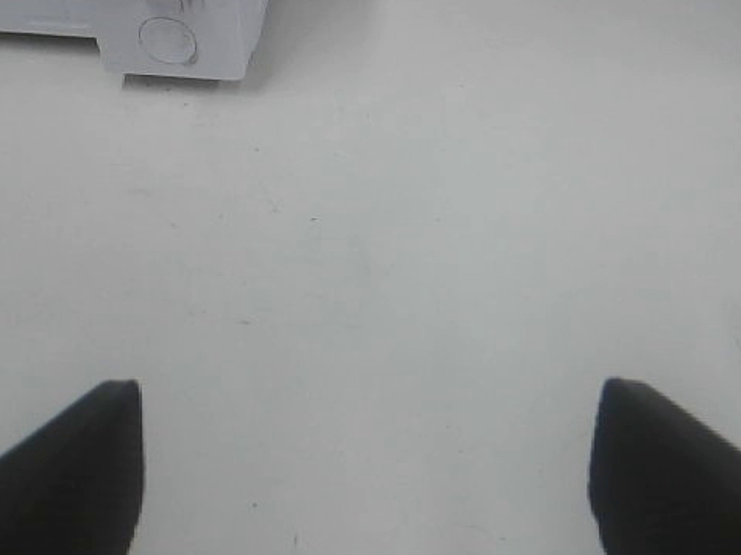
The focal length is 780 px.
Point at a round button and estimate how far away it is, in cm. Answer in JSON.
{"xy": [169, 41], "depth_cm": 49.5}
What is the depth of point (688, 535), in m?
0.09
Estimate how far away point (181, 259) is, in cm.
44.3
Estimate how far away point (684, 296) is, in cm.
44.2
